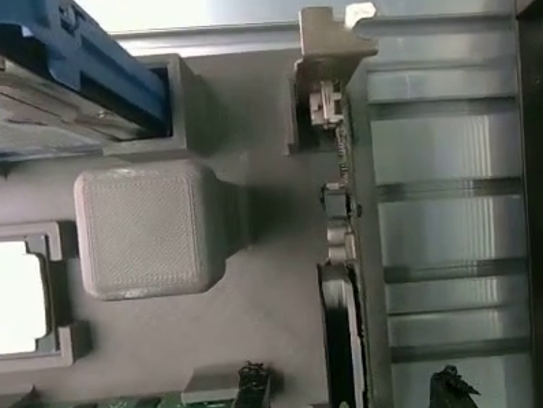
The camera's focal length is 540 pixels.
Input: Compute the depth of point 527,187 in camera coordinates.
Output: That's 9.3 inches.
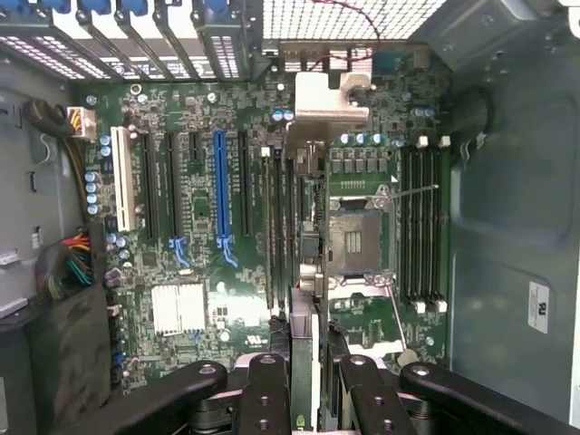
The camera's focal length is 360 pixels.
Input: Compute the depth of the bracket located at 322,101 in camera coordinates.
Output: That's 4.4 inches.
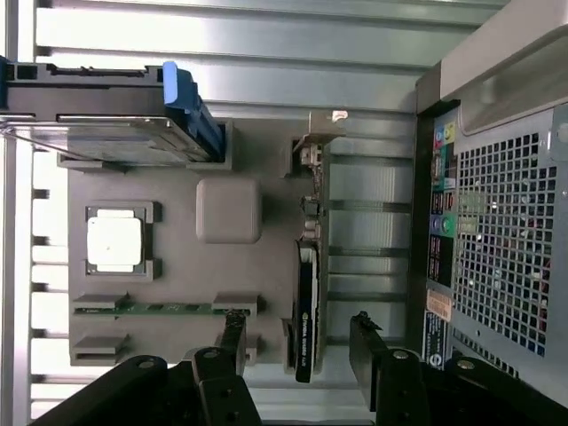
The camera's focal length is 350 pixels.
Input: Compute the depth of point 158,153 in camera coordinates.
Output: That's 8.9 inches.
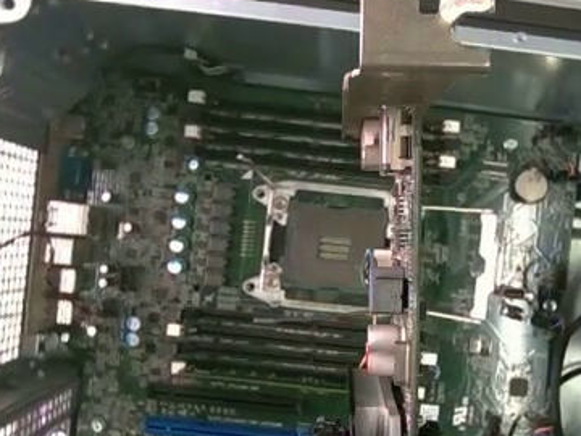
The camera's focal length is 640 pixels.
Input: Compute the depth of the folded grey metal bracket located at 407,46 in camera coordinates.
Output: That's 4.4 inches.
